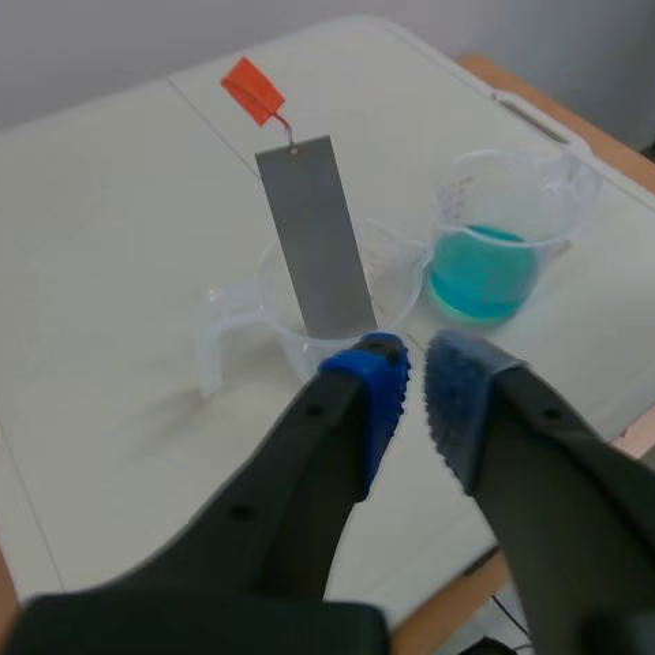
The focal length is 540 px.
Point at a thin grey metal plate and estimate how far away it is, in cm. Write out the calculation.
Location: (300, 173)
Opposite edges: (292, 146), (341, 337)
Span in the image = sqrt((341 - 292)^2 + (337 - 146)^2) = 197 px
True span ≈ 11.8 cm
Distance from the camera = focal length * true span / span in the image = 540 * 11.8 / 197 = 32.3 cm
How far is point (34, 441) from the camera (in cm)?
32.3
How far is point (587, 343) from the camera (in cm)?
37.1
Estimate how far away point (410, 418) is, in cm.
34.2
